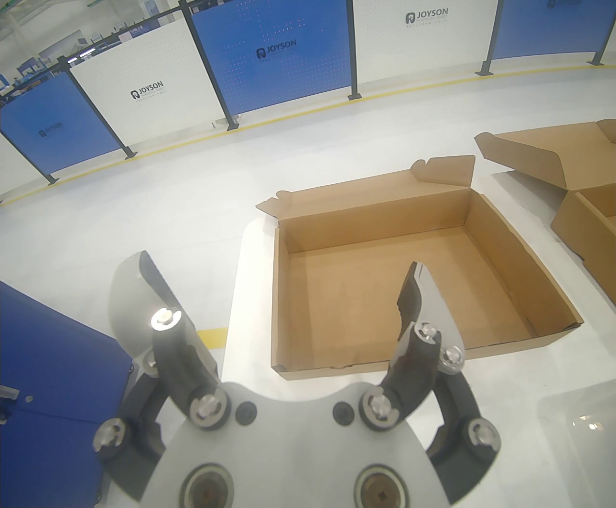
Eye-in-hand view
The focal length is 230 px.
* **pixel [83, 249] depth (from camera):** 1.84 m.
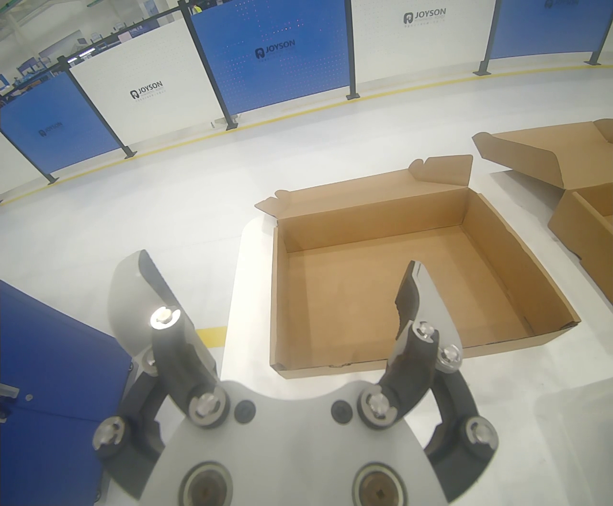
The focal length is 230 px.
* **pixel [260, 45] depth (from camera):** 2.27 m.
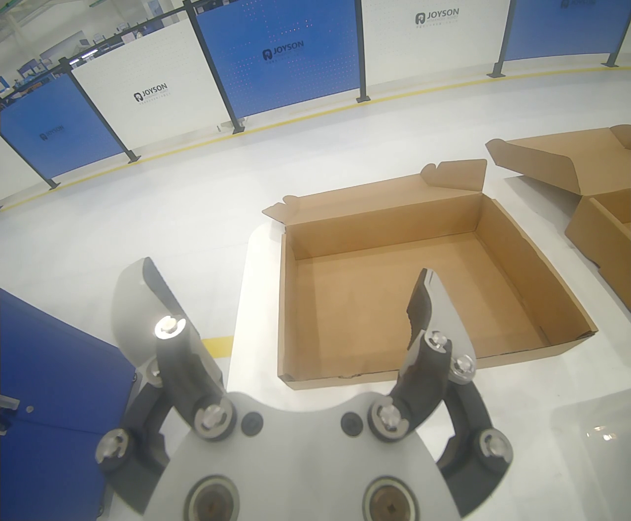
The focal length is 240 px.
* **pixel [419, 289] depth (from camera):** 0.10 m.
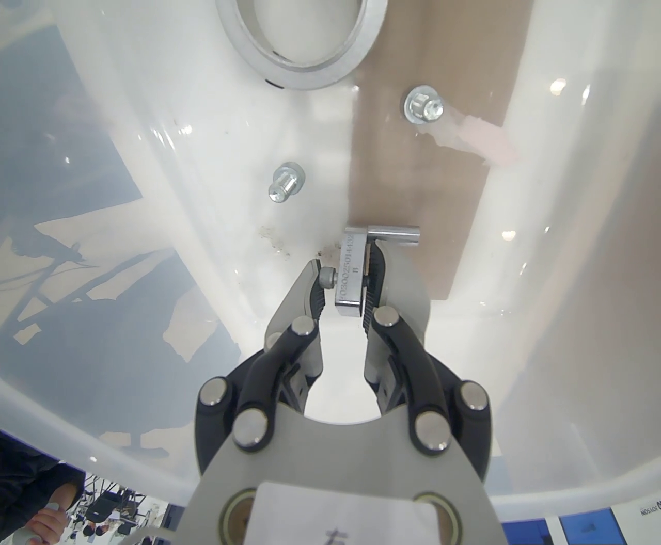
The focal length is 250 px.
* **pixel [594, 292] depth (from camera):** 0.13 m.
